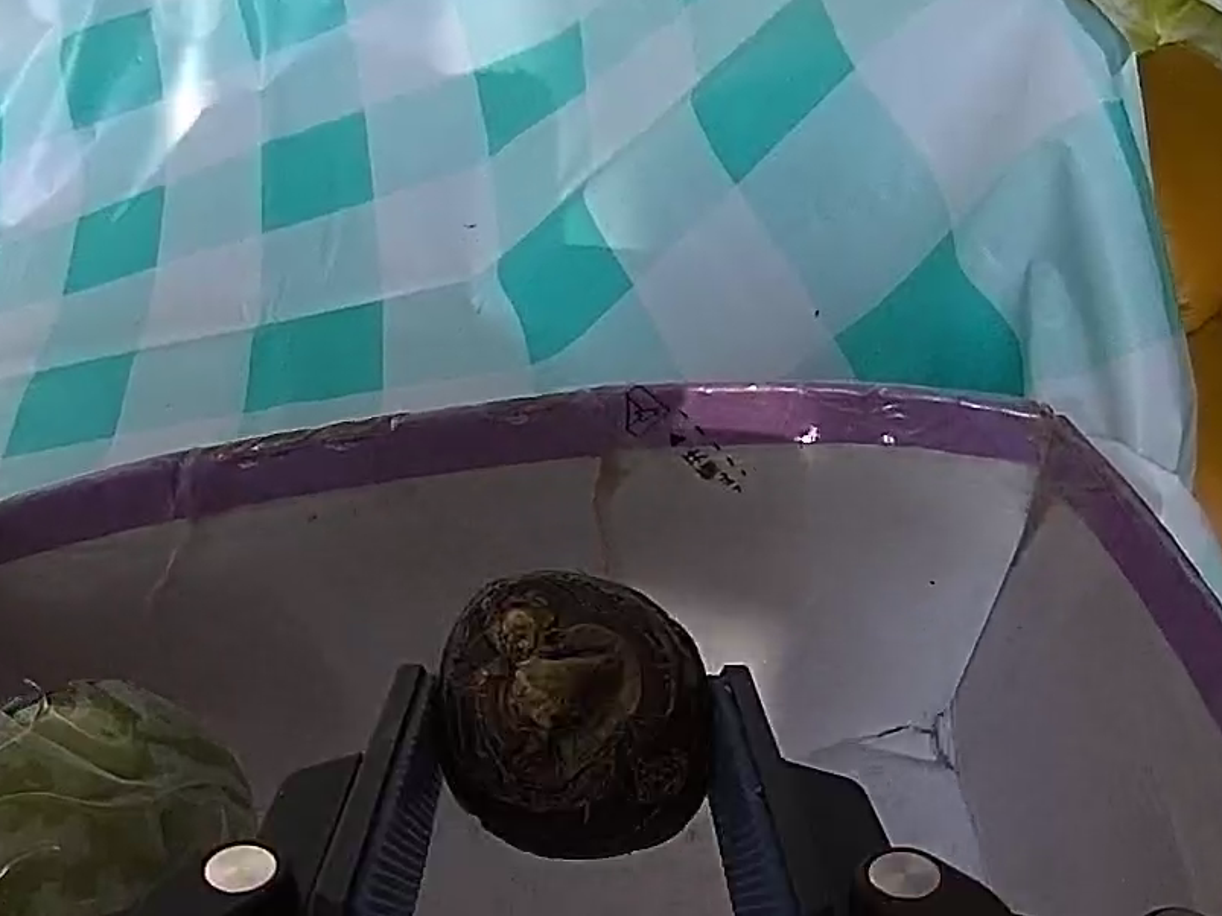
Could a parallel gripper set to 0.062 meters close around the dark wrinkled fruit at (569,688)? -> yes
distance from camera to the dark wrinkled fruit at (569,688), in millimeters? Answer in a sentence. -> The distance from the camera to the dark wrinkled fruit at (569,688) is 107 millimeters.
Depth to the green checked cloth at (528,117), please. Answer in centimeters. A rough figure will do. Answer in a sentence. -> The camera is separated from the green checked cloth at (528,117) by 39 centimeters.
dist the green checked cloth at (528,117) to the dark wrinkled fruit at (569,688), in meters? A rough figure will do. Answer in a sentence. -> The green checked cloth at (528,117) and the dark wrinkled fruit at (569,688) sit about 0.33 meters from each other.
